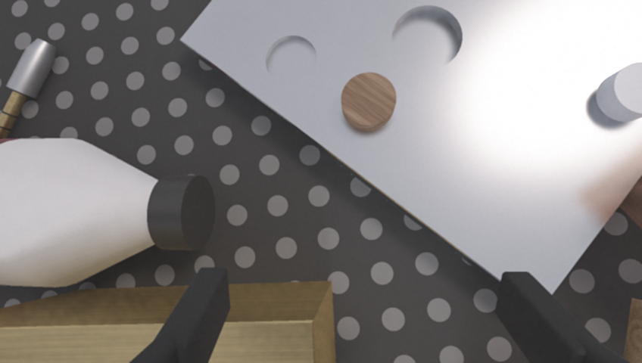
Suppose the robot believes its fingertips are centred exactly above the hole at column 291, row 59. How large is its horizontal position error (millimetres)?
97 millimetres.

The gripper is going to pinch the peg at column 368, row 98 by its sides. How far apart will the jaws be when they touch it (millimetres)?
23 millimetres.

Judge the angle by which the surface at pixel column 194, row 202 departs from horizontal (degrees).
90 degrees.

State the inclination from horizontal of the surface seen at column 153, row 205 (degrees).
8 degrees.

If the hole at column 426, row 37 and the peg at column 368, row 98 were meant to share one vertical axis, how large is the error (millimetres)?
40 millimetres.

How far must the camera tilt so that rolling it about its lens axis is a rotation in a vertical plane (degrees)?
81 degrees.

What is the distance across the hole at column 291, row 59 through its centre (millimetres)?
24 millimetres.

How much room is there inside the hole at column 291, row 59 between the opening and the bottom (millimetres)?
3 millimetres.

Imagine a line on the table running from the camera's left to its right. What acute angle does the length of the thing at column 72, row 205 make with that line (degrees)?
1 degree.

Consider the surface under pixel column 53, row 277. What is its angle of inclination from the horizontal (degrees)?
67 degrees.

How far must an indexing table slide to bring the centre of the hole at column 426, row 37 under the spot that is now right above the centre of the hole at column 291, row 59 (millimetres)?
61 millimetres.

